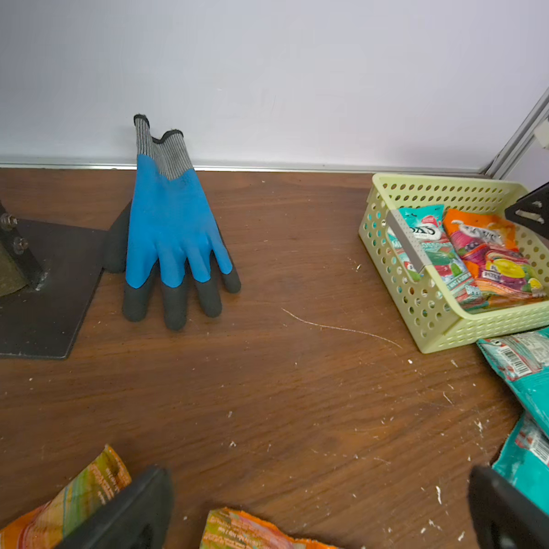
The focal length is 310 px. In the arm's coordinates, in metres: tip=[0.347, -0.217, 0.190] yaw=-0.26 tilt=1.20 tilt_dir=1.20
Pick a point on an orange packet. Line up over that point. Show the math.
Orange packet: pixel (251, 530)
Spot straight below the gripper: (254, 534)
Error right in the picture ≈ -0.003 m
Error up in the picture ≈ 0.002 m
Picture right, in the arm's axes = (cos(yaw), sin(yaw)) = (cos(-0.26), sin(-0.26)) = (0.966, -0.257)
Picture up, in the arm's axes = (-sin(yaw), cos(yaw)) = (0.257, 0.966)
Move = error right * picture right + error up * picture up = -0.003 * (0.966, -0.257) + 0.002 * (0.257, 0.966) = (-0.002, 0.003) m
New position = tip + move = (0.347, -0.217) + (-0.002, 0.003) = (0.345, -0.214) m
Distance to move = sqrt((-0.002)^2 + 0.003^2) = 0.004 m
Lined up before moving (within 0.02 m)? 0.004 < 0.02, so yes
